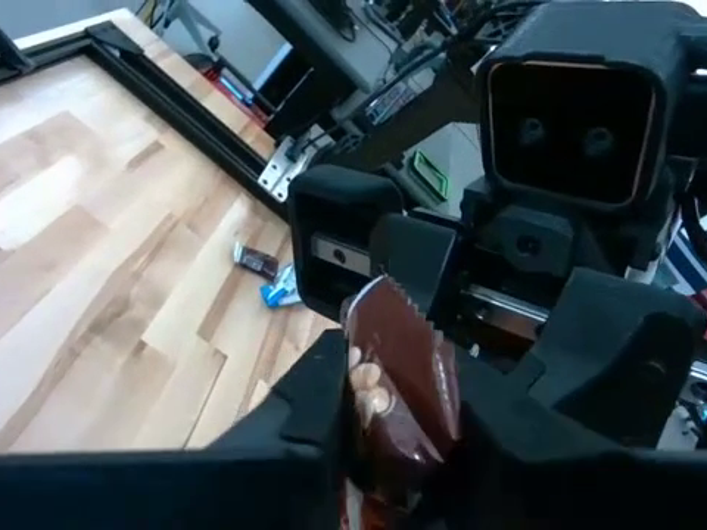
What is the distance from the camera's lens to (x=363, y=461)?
0.248 ft

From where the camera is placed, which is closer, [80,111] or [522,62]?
[522,62]

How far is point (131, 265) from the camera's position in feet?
1.61

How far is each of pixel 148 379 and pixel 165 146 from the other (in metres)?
0.34

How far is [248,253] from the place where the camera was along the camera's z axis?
0.62 meters

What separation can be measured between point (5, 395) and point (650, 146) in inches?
16.69

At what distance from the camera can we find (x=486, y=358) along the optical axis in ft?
0.54

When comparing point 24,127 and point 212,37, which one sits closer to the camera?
point 24,127

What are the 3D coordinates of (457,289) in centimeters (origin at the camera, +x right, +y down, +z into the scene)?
(3.3, 0.8, 15.2)

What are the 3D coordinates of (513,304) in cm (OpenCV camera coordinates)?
(4.9, 1.2, 14.7)

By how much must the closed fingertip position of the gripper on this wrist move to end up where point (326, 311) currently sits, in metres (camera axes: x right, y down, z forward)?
(-0.019, 0.000, 0.093)

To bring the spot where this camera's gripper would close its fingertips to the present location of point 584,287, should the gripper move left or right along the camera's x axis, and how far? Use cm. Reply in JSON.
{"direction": "right", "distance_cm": 4.8}

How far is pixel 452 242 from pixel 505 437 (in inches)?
3.30

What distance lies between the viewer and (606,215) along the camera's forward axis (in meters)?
0.14

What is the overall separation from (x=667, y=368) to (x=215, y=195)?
2.016ft

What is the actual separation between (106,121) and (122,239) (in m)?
0.18

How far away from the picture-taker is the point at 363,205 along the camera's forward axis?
0.555ft

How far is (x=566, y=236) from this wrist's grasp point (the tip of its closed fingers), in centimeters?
6.8

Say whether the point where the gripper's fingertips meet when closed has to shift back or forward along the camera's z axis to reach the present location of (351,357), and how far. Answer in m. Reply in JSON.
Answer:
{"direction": "back", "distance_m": 0.027}

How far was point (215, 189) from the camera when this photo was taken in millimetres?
660

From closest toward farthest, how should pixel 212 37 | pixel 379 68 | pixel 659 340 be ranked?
pixel 659 340, pixel 379 68, pixel 212 37

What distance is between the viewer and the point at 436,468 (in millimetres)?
74

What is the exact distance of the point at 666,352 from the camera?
0.11 m

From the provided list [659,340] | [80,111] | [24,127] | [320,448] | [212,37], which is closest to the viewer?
[320,448]

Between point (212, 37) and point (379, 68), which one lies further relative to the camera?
point (212, 37)

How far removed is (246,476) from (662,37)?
0.14 metres

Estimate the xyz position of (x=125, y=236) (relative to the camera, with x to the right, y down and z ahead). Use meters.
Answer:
(-0.245, -0.031, 0.506)
